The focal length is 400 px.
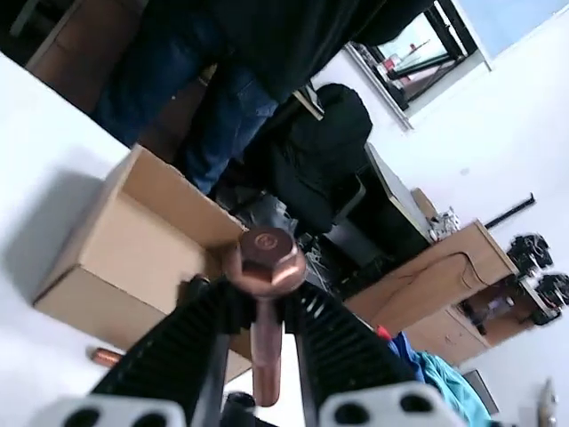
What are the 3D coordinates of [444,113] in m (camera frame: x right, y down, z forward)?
(0.881, -0.553, 2.229)

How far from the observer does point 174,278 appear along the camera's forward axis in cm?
36.5

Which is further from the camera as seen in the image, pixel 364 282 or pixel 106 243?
pixel 364 282

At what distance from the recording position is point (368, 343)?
95mm

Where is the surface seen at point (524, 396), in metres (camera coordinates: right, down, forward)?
(1.421, 1.090, 2.391)

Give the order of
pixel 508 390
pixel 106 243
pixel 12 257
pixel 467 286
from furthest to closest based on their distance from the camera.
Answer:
pixel 508 390, pixel 467 286, pixel 106 243, pixel 12 257

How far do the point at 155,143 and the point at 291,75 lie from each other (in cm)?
47.8

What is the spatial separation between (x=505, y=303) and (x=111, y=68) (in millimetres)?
2005

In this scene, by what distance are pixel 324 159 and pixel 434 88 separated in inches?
32.18

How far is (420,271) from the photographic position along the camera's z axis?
6.339ft

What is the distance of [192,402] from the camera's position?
0.079m

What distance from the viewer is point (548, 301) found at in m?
1.992

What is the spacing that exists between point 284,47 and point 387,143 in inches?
60.87

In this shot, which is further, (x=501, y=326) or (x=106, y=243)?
(x=501, y=326)

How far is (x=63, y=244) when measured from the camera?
0.296m

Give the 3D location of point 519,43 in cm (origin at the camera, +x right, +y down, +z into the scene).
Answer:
(118.6, -86.3, 203.7)

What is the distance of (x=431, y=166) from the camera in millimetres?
2391

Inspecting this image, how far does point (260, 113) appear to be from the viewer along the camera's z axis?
1.026m

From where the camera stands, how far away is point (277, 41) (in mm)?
861

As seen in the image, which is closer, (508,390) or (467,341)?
(467,341)

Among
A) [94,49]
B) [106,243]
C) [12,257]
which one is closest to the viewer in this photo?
[12,257]

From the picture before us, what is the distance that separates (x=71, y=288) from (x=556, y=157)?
278.9cm

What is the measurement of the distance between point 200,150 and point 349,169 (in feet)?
3.340
